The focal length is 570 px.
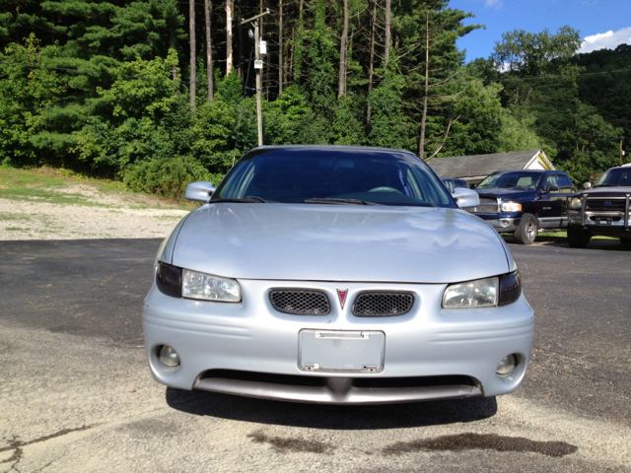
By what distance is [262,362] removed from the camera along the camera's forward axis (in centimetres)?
242

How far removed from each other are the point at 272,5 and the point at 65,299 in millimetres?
50158

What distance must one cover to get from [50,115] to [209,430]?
36349 mm

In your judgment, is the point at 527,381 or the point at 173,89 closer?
the point at 527,381

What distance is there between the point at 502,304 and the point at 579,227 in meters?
11.4

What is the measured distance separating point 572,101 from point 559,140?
6.88 m

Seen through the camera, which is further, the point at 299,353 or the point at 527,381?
the point at 527,381

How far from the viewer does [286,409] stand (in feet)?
9.68

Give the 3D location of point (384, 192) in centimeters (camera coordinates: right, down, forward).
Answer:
(47, -30, 394)

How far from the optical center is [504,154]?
48.4 metres

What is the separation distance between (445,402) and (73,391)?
202cm

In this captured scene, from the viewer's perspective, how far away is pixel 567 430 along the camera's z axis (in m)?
2.75

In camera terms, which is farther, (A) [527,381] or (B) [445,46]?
(B) [445,46]

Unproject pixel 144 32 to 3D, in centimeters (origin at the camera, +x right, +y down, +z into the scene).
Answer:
(-1128, -1350, 3791)

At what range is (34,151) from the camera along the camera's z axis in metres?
36.2

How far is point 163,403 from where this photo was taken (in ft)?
9.80

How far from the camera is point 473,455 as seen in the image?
246 cm

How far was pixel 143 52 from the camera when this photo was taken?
37.4 metres

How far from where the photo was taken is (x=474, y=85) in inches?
2212

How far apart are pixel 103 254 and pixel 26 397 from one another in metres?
6.37

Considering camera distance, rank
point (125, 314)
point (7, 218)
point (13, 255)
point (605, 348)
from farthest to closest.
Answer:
point (7, 218) → point (13, 255) → point (125, 314) → point (605, 348)

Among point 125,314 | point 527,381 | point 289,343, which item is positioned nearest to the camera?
point 289,343

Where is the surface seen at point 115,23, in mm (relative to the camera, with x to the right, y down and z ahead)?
(-12965, -13861, 37312)
